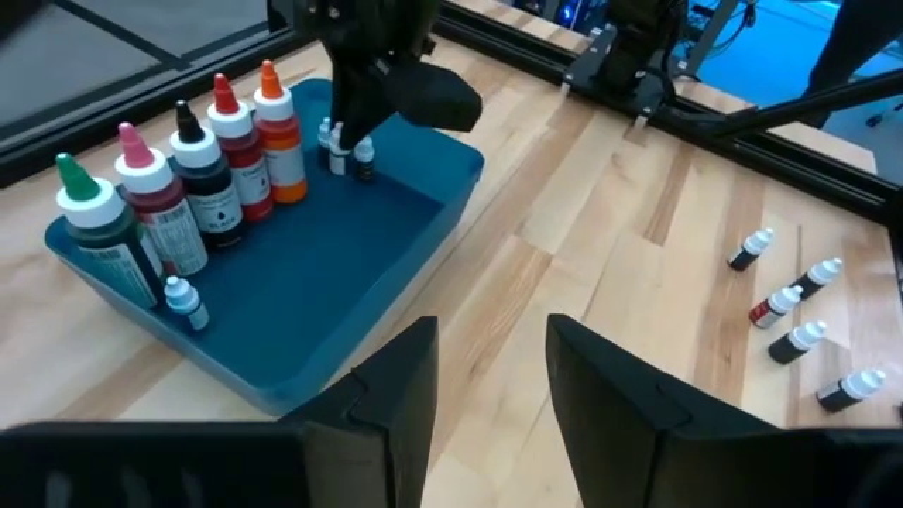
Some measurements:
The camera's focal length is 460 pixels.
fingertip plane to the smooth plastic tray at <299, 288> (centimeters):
22.3
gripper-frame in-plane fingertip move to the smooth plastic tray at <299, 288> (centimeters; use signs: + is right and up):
-12.9, -8.6
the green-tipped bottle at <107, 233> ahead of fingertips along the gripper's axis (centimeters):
15.1
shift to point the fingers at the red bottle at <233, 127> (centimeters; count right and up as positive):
-16.3, +3.3
